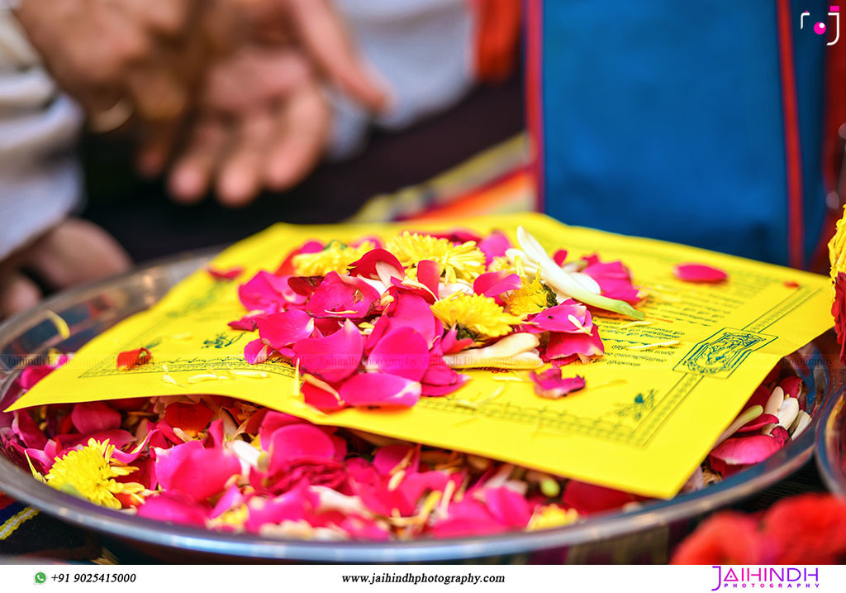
Depth to the yellow paper at (498, 409), please.
409 mm, roughly.
Camera distance of the spot at pixel (789, 295)?
Approximately 491 mm.
distance camera the pile of flower petal at (427, 316)
Its depth is about 431 mm.
